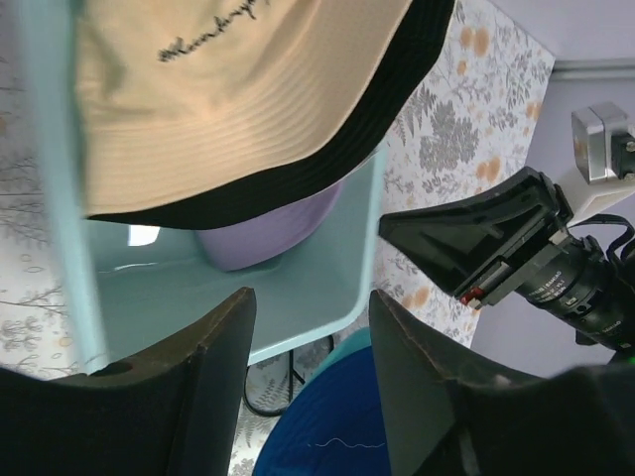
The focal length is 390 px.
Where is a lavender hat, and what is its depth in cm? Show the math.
Position in the image: (241, 245)
Endpoints: (207, 254), (330, 211)
Apparent size = √((330 − 207)² + (254 − 211)²) = 130 px
Actual size ≈ 11.2 cm
Distance from the camera = focal length × actual size ÷ apparent size = 390 × 11.2 ÷ 130 = 33.6 cm
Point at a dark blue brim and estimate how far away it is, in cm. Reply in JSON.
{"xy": [329, 433], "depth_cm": 34.2}
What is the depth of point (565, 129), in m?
0.754
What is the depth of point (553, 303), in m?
0.281
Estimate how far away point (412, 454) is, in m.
0.080
